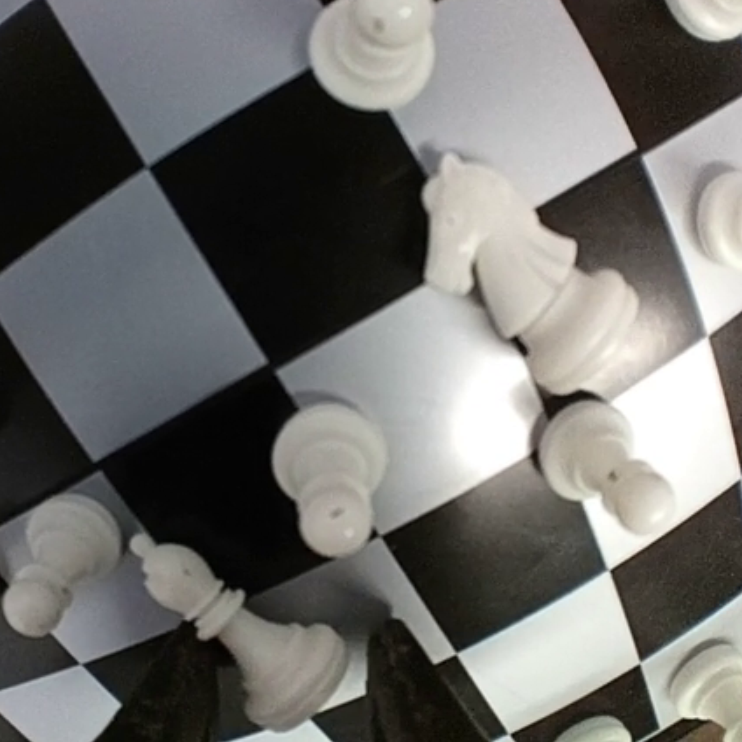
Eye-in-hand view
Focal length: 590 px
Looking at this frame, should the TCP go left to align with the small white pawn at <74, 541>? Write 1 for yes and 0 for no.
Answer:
1
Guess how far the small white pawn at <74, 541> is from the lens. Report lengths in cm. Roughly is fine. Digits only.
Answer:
8
